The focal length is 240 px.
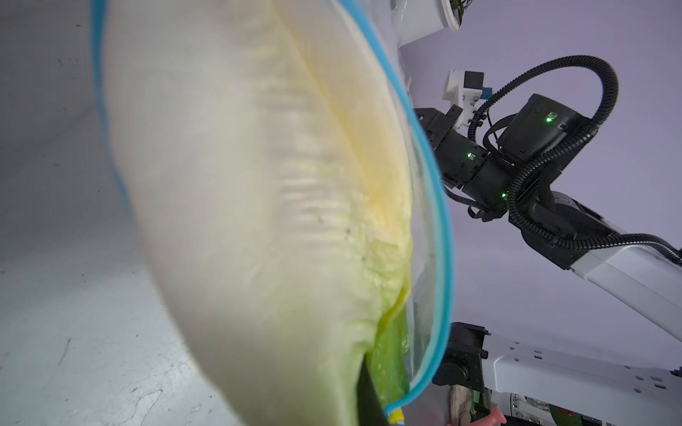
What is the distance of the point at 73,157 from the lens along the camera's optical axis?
14.8 centimetres

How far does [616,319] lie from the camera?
527 mm

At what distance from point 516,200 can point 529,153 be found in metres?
0.051

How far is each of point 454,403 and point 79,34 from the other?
976 millimetres

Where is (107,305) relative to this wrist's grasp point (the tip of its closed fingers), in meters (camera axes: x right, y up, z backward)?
(-0.149, -0.008, -0.060)

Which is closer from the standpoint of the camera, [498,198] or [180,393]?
[180,393]

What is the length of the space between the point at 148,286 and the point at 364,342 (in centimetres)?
17.1

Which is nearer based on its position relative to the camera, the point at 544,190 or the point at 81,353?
the point at 81,353

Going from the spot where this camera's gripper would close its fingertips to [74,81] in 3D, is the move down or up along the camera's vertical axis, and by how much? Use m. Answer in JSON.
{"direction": "up", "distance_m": 0.127}

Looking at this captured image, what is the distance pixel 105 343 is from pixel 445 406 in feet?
2.683

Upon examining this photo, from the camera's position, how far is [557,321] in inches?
23.20

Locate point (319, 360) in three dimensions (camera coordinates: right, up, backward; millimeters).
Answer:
(-5, -45, -76)

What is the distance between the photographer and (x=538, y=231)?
27.7cm

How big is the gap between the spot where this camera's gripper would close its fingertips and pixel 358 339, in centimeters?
1.7

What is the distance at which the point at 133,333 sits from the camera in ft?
0.539

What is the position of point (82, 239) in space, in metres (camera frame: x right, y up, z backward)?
(-0.158, -0.017, -0.149)

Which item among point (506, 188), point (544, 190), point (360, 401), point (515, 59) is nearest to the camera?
point (360, 401)

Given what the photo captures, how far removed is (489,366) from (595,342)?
44.2 centimetres

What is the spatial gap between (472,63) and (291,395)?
683 mm

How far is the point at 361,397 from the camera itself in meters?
0.062

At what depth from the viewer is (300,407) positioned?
6.3 centimetres

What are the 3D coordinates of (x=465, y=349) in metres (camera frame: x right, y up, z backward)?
(0.201, -0.202, -0.369)

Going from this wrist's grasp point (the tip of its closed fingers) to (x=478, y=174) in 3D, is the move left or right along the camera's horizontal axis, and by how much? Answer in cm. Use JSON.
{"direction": "right", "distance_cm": 18.6}

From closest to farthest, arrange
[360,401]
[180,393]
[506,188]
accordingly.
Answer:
[360,401] < [180,393] < [506,188]

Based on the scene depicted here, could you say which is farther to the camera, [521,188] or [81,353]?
[521,188]

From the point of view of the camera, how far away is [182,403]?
0.600 feet

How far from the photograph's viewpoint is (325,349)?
0.079 meters
